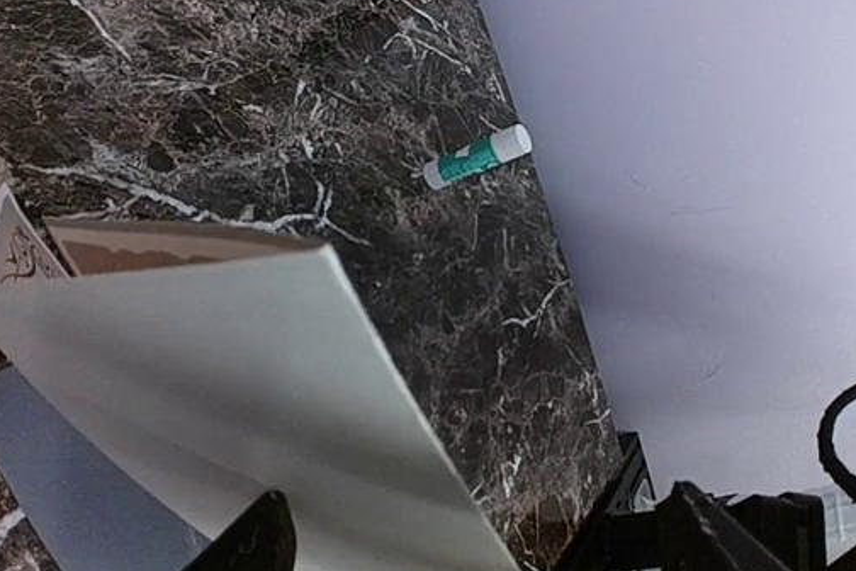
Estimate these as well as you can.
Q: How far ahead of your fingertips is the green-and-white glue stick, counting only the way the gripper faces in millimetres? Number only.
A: 366
